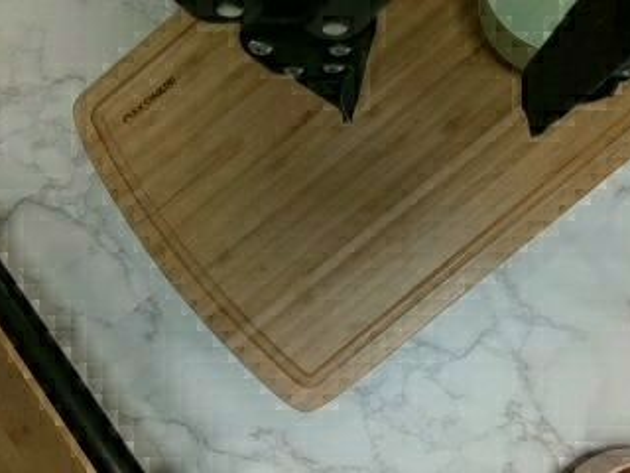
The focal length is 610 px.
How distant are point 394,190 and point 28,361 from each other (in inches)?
10.18

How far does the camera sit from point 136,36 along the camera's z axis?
1.564 ft

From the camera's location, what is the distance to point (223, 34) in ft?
1.519

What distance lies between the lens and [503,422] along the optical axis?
0.417 m

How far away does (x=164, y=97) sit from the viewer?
462mm

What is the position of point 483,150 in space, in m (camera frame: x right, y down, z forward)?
(0.119, -0.061, 0.428)

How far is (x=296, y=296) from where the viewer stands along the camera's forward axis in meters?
0.426

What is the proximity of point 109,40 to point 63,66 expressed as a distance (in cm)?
4.1

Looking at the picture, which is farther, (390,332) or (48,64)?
(48,64)

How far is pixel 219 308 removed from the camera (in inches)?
16.94

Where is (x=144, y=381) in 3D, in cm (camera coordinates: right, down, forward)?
(-12.4, 10.6, 44.7)

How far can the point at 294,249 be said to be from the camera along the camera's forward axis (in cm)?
43.1

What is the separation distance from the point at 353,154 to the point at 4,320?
0.249 meters

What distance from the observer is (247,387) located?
438 millimetres

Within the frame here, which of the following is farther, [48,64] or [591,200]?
[48,64]

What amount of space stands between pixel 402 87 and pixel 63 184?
267 mm

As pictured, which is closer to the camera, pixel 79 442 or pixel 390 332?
pixel 79 442

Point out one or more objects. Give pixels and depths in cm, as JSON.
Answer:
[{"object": "handle", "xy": [26, 330], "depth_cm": 36.7}, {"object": "bamboo cutting board", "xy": [321, 227], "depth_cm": 43.1}]
